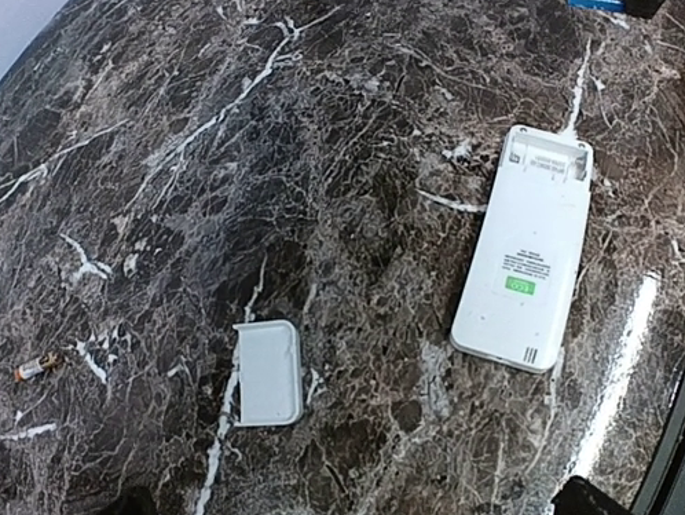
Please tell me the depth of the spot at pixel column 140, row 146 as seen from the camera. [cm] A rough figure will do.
Approx. 33 cm

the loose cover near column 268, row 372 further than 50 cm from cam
Nope

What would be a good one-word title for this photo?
Disassembled

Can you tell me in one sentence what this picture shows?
A white remote control lies face down with its battery compartment open on a dark, white-veined marble-look surface, with its detached cover and a small battery nearby.

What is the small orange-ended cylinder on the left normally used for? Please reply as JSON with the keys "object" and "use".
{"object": "battery", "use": "powering small electronic devices"}

